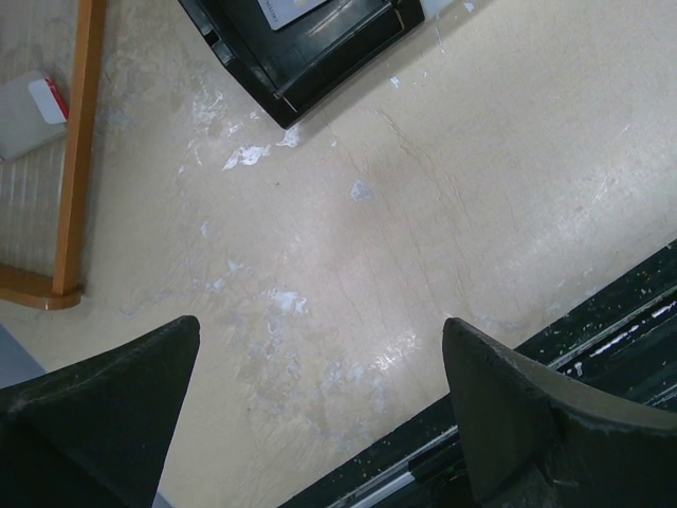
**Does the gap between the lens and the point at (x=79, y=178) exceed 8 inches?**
Yes

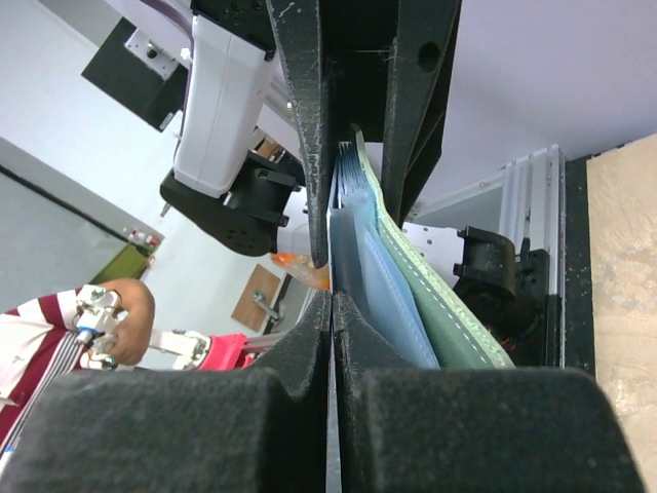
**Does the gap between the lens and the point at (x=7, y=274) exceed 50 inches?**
Yes

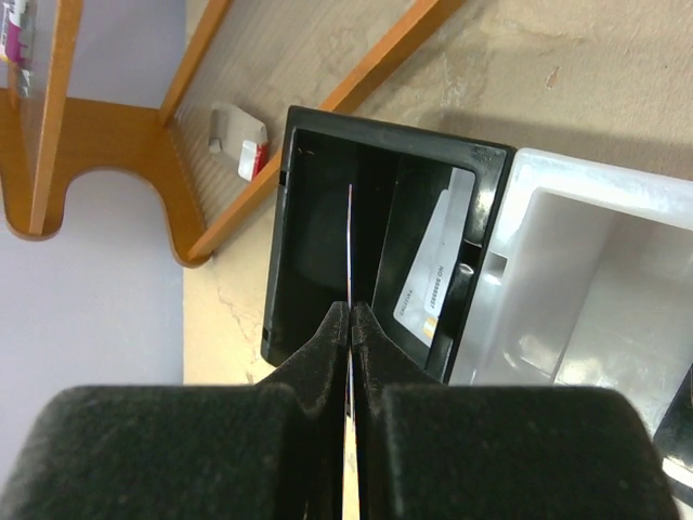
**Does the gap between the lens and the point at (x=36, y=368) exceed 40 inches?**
No

